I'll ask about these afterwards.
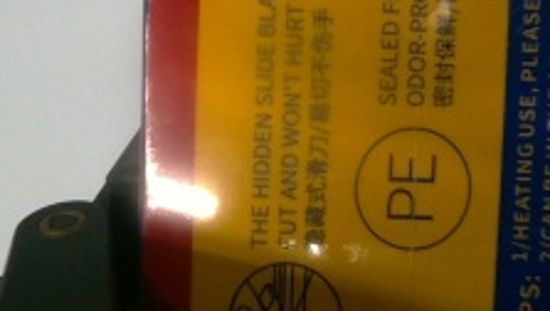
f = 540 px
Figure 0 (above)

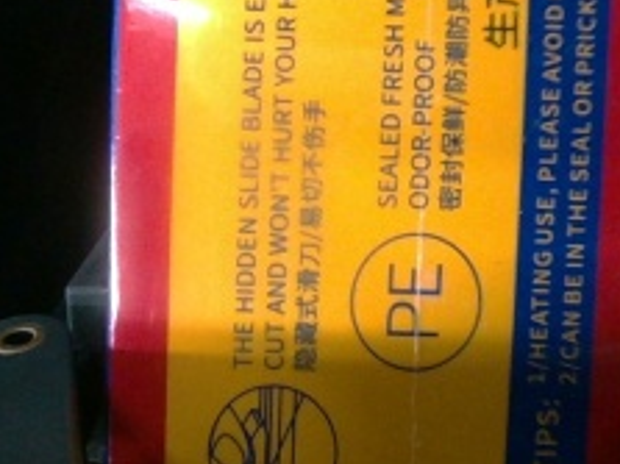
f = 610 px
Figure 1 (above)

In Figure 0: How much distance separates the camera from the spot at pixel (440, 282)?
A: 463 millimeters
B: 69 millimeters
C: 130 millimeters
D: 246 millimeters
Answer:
B
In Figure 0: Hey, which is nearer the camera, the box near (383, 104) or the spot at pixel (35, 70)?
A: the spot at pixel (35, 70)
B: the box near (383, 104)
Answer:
B
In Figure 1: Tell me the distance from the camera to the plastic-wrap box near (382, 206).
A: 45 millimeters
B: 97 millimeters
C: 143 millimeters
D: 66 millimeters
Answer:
D
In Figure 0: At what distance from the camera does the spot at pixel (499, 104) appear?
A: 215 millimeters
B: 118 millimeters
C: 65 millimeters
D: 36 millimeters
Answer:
C
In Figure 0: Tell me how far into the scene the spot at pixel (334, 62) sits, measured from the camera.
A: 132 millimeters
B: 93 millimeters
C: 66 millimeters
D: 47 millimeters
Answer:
C
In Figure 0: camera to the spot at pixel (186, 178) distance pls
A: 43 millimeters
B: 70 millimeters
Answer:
B
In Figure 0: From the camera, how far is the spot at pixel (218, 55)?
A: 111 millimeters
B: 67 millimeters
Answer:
B
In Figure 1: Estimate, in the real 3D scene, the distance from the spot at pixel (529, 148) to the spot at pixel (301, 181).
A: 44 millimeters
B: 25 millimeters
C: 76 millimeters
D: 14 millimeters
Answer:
B
